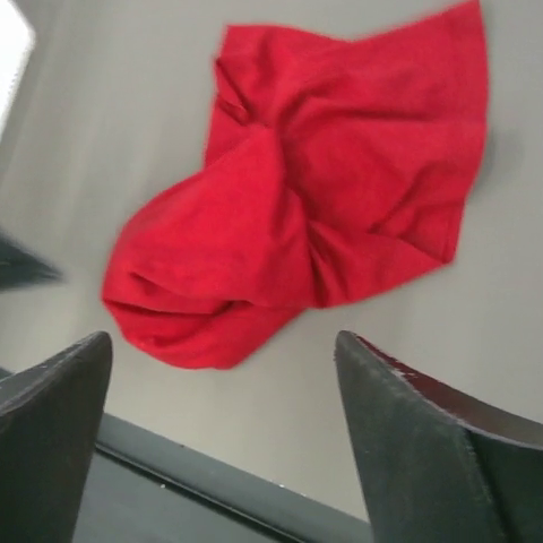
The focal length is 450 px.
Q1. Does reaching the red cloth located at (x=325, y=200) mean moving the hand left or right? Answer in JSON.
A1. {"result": "right"}

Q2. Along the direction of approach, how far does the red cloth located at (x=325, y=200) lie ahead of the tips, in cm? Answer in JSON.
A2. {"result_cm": 21}

